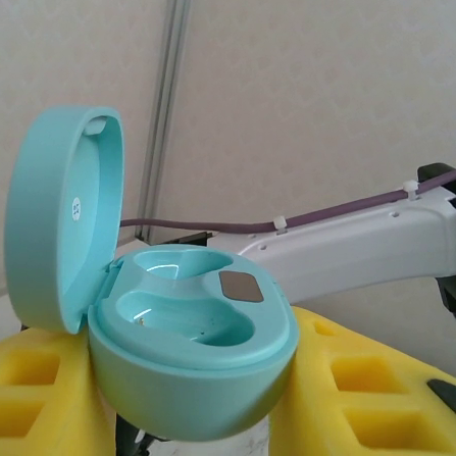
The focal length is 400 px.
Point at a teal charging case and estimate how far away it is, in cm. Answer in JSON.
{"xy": [153, 307], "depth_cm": 7.8}
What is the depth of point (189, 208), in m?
0.953
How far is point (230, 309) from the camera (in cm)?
7.5
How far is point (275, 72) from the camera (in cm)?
76.7
